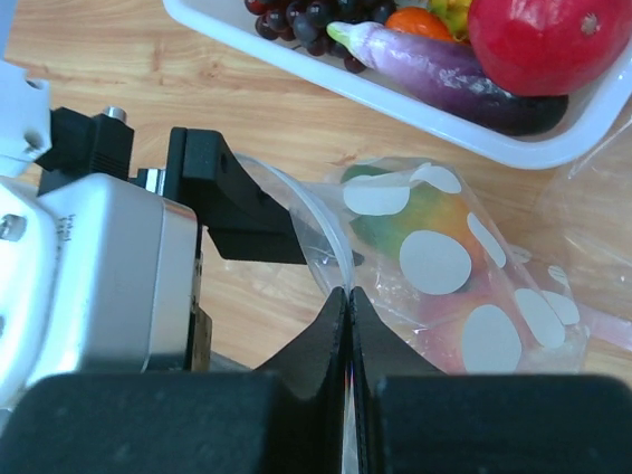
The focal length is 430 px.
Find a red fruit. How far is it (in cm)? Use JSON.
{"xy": [546, 21], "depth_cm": 18.3}
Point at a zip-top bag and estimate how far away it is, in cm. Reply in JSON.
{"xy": [446, 261], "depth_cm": 15.6}
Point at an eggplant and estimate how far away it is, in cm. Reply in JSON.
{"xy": [446, 78], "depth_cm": 27.1}
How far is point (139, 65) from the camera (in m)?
0.503
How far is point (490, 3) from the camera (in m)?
0.199
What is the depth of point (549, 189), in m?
0.306
